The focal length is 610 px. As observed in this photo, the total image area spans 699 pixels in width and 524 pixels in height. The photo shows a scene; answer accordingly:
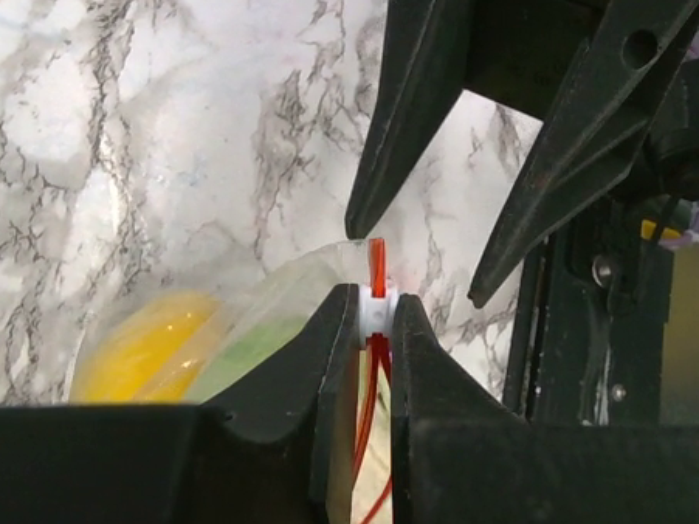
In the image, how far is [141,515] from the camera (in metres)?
0.032

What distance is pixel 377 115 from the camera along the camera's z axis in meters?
0.175

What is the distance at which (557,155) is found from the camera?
15.4 cm

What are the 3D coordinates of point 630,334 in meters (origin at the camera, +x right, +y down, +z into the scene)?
(0.231, 0.060, 0.485)

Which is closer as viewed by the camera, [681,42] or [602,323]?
[681,42]

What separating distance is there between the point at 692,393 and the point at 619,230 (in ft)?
0.511

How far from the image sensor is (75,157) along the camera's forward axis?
1.181 feet

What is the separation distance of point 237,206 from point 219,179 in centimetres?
2.1

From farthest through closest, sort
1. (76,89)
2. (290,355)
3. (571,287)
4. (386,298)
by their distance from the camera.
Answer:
(571,287) > (76,89) > (386,298) > (290,355)

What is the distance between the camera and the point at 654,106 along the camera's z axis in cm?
17.1

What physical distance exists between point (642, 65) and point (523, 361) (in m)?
0.336

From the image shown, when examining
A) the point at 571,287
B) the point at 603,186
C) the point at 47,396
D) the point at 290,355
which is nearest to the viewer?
the point at 290,355

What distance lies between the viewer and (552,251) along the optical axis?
473 mm

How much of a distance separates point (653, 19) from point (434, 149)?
1.037 ft

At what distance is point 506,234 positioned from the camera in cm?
16.2

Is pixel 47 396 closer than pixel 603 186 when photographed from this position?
No

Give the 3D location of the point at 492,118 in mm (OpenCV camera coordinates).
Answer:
(114, -115, 475)

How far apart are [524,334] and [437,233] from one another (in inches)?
4.05

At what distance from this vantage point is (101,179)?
36.3 cm

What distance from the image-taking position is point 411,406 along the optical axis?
0.079 meters

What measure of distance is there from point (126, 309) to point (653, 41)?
0.305m

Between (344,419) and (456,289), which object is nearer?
(344,419)

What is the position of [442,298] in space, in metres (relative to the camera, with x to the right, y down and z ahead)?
(0.066, 0.026, 0.431)
